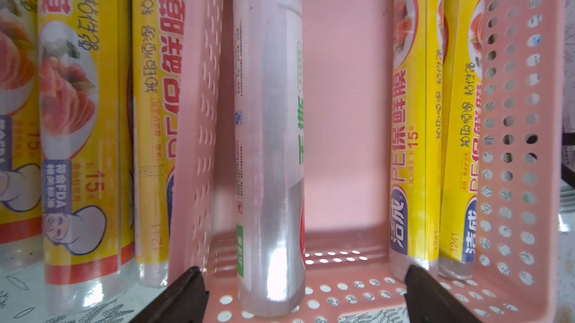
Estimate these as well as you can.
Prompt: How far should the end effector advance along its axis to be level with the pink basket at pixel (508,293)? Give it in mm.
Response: Estimated 48 millimeters.

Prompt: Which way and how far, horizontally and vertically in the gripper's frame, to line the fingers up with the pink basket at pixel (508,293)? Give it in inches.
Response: It's 6.3 inches to the right and 3.6 inches down.

